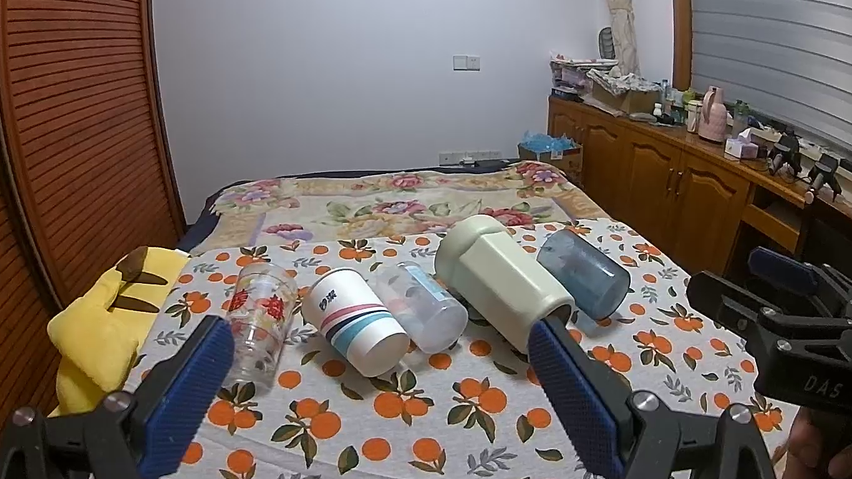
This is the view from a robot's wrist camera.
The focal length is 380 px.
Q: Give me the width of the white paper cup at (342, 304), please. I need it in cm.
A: 5.7 centimeters wide.
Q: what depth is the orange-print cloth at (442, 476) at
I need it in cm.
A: Looks like 22.1 centimeters.
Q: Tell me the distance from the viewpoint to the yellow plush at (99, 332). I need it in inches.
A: Around 16.8 inches.
